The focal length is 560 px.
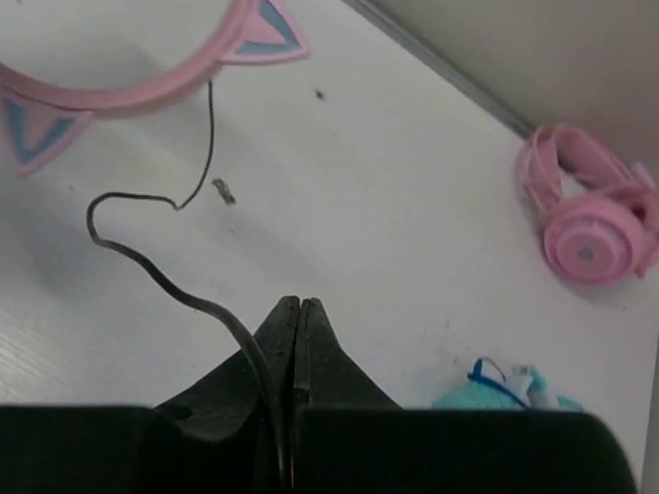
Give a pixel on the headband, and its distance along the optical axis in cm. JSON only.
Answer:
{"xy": [140, 93], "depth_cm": 29.4}

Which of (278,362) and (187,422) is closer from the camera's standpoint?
(187,422)

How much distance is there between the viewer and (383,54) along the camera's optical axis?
66.9cm

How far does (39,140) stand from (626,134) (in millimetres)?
678

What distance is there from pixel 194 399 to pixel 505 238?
61.7 cm

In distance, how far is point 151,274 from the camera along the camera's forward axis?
45.3cm

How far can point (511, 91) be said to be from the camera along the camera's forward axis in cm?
73.0

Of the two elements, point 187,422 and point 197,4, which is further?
point 197,4

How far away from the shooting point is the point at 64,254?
0.439 metres

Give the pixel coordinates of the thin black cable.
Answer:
[145,264]

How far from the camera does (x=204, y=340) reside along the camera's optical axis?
1.526 feet

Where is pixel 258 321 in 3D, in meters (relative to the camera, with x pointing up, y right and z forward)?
(-0.065, -0.063, 0.491)

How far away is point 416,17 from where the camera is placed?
2.309 ft

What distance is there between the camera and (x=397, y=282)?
1.861 feet

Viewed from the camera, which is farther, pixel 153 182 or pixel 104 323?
pixel 153 182

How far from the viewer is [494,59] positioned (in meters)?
0.702

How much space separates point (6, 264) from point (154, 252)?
111 millimetres

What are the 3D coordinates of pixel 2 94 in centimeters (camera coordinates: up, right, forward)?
(8.0, -17.3, 28.9)
